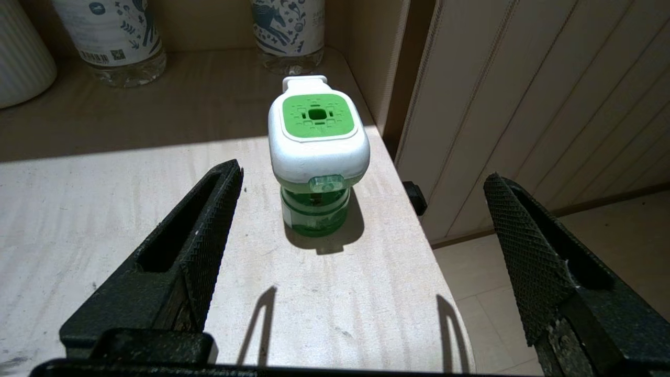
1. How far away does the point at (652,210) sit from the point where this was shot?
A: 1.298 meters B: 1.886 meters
A
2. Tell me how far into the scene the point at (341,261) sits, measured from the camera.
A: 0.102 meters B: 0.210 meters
B
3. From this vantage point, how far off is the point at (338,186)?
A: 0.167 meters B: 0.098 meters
A
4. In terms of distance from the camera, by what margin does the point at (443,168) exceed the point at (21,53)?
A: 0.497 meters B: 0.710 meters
A
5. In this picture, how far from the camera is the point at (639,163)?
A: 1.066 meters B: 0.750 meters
A
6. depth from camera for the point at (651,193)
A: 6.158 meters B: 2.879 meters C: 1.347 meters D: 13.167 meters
C
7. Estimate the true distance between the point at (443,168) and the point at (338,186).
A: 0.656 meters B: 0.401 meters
A
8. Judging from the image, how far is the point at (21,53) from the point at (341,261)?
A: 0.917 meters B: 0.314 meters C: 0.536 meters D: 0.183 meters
B
